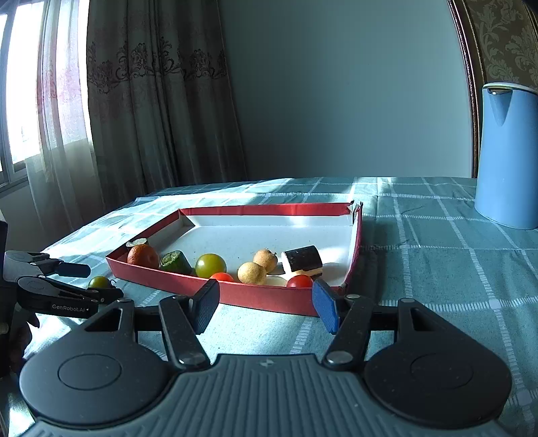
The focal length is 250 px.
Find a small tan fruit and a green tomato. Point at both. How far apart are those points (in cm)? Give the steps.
Small tan fruit: pixel (251, 272), depth ≈ 24.7 cm
Green tomato: pixel (210, 264), depth ≈ 26.4 cm
Difference in the image plane ≈ 4.5 cm
Depth difference = 26.4 - 24.7 = 1.7 cm
Distance = sqrt(difference in the image plane^2 + depth difference^2) = sqrt(4.5^2 + 1.7^2) = 4.8 cm
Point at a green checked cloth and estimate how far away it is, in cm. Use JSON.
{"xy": [426, 246], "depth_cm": 26.5}
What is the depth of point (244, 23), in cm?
110.7
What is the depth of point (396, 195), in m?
0.45
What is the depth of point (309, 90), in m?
1.08
